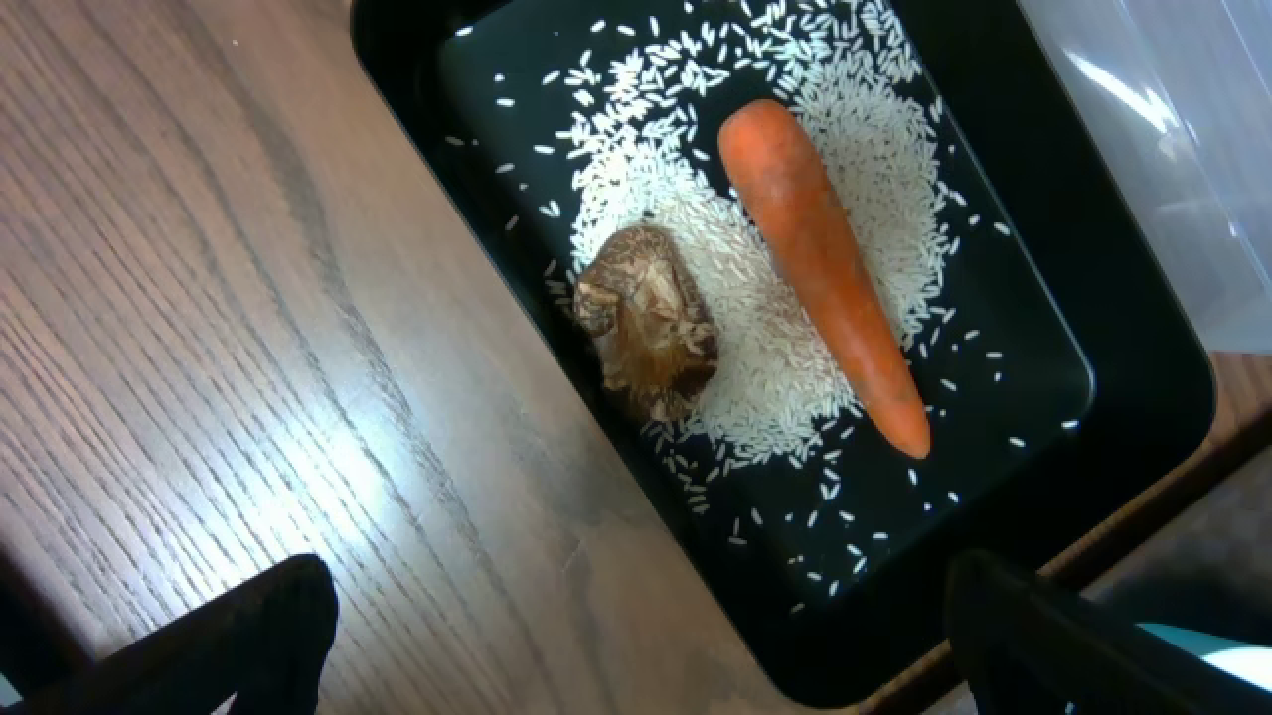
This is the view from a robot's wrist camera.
Q: Judging by the image, how wide do you think the carrot is (cm)?
A: 2.4 centimeters.
Q: Longest visible extent of the carrot (cm)?
A: 13.3 centimeters.
Q: Which is farther out, the black tray or the carrot?
A: The black tray.
